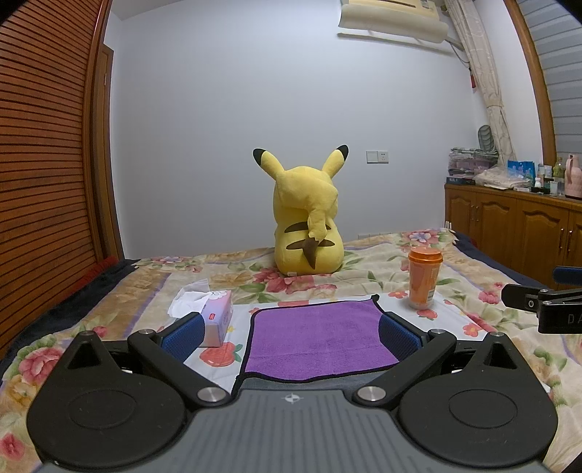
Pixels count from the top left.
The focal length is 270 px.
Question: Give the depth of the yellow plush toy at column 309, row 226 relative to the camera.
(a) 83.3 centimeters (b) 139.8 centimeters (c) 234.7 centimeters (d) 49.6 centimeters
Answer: a

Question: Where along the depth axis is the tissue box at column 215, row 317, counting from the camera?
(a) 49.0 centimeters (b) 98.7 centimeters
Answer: a

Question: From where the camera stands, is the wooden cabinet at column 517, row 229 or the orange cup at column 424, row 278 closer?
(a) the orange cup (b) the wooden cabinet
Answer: a

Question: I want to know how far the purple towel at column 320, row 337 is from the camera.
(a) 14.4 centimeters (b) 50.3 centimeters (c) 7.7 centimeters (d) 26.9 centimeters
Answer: b

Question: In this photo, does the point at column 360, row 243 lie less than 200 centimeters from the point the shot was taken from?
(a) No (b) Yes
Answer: b

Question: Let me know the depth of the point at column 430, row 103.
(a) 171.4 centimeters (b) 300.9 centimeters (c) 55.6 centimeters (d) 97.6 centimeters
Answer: a

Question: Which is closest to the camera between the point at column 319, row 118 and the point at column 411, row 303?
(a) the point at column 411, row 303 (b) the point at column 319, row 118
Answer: a

